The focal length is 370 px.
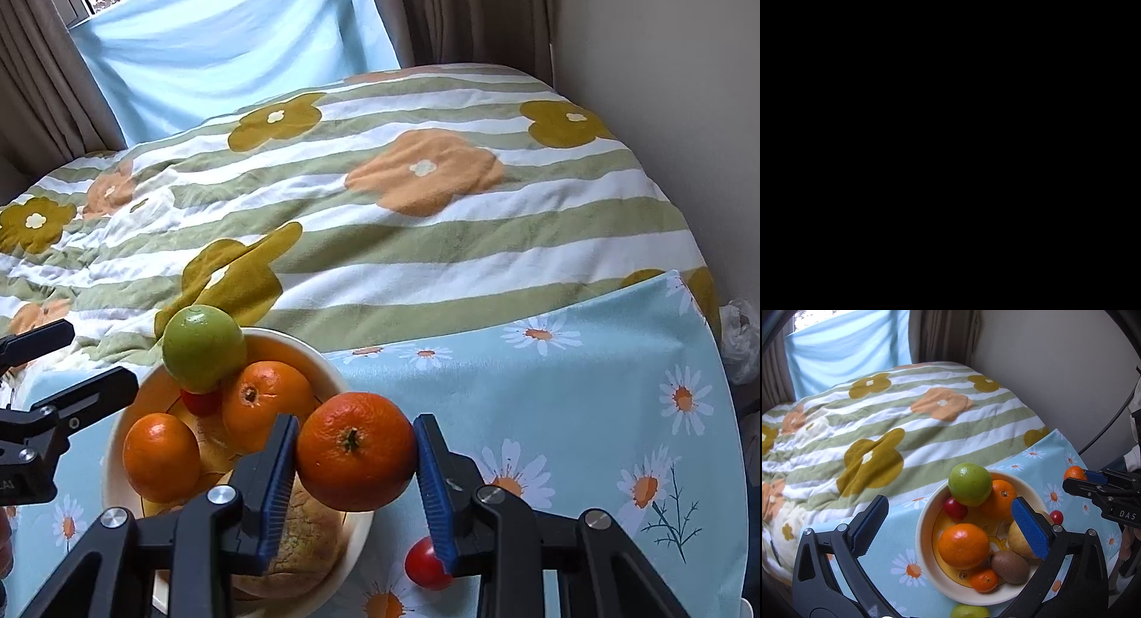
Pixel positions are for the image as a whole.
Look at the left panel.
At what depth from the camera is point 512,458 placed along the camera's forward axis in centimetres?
19.9

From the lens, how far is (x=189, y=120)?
3.918 ft

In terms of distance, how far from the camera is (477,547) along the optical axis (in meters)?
0.06

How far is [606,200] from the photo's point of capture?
0.51 m

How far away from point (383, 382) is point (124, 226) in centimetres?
86.7

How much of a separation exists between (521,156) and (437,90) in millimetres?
347

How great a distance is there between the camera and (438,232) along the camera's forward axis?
554 millimetres

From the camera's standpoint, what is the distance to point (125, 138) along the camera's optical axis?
1176mm

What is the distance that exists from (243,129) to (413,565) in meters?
1.01

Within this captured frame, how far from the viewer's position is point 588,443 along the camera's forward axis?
194 mm

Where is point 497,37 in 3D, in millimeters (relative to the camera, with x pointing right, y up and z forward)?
(416, 922, 948)

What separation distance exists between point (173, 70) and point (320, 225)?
1121 mm

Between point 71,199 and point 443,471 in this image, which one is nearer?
point 443,471

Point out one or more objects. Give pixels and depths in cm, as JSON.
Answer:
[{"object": "mandarin", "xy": [356, 451], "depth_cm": 9.5}]

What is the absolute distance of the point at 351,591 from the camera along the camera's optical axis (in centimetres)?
16.6

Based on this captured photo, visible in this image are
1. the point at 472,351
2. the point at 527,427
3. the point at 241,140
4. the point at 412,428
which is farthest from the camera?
the point at 241,140

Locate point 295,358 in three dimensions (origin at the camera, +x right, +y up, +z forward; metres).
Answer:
(-0.053, -0.031, 0.224)

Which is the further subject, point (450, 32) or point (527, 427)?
point (450, 32)
